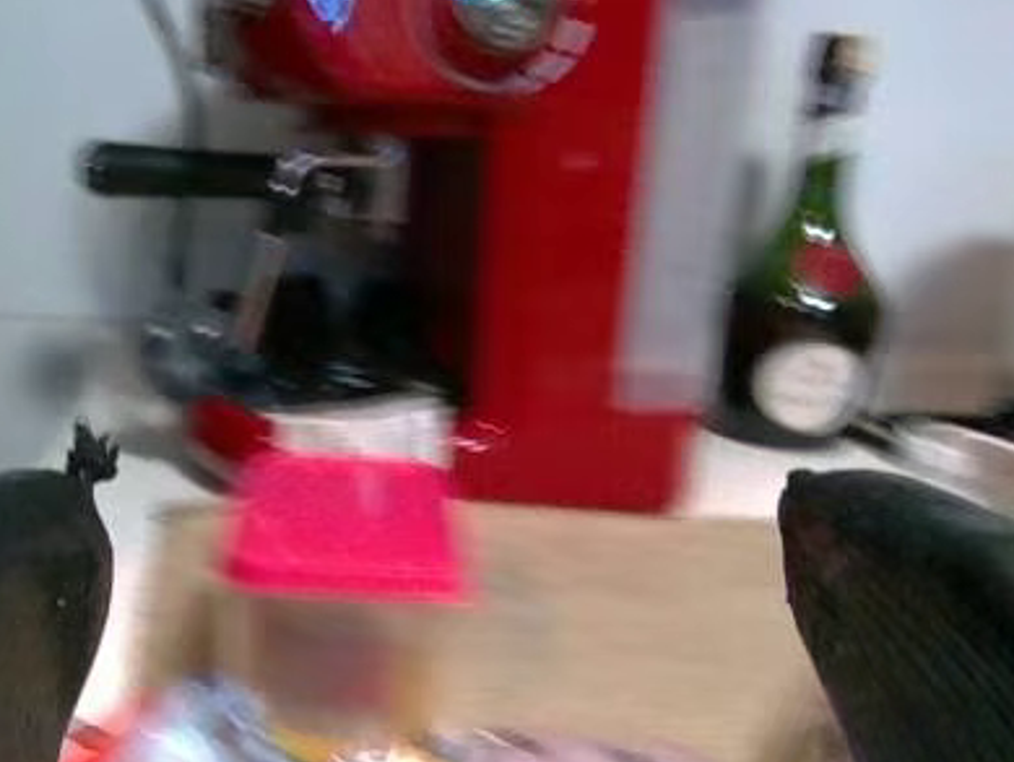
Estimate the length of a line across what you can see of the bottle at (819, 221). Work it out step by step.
Physical span ≈ 23.1 cm
Edge pixels: (784, 444), (848, 38)
Span in the image = √((848 − 784)² + (444 − 38)²) = 411 px
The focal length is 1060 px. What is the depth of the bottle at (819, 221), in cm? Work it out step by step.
Depth = focal length × physical span ÷ span in the image = 1060 × 23.1 ÷ 411 = 59.6 cm
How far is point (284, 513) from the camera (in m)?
0.302
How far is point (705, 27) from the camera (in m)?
0.456
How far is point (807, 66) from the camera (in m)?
0.656
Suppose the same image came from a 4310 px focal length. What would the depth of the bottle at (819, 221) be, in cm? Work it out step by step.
Depth = focal length × physical span ÷ span in the image = 4310 × 23.1 ÷ 411 = 242.2 cm
